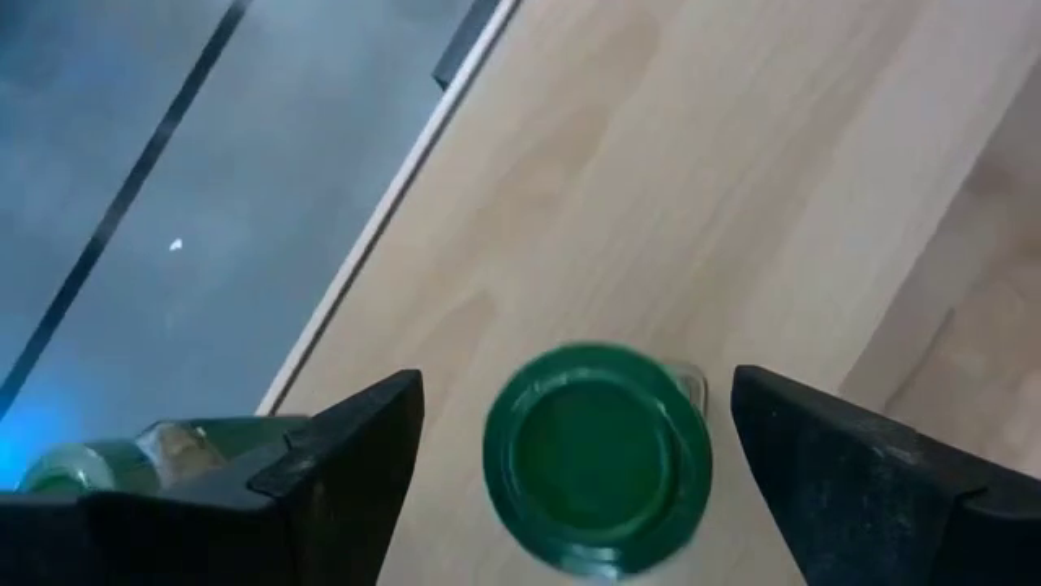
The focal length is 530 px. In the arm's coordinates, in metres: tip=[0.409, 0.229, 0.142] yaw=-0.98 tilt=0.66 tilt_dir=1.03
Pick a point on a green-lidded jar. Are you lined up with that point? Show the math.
Green-lidded jar: at (597, 456)
Where the gripper would land if lowered straight down: (573, 389)
Offset right in the picture ≈ 0.006 m
Offset up in the picture ≈ -0.012 m
Picture right, in the arm's axes = (cos(yaw), sin(yaw)) = (cos(-0.98), sin(-0.98)) = (0.557, -0.830)
Picture up, in the arm's axes = (-sin(yaw), cos(yaw)) = (0.830, 0.557)
Move = offset right × picture right + offset up × picture up = 0.006 × (0.557, -0.830) + (-0.012) × (0.830, 0.557) = (-0.007, -0.012) m
New position = tip + move = (0.409, 0.229) + (-0.007, -0.012) = (0.402, 0.217) m
Distance to move = √((-0.007)² + (-0.012)²) = 0.014 m
Lined up (within 0.02 m)? 0.014 < 0.02, so yes
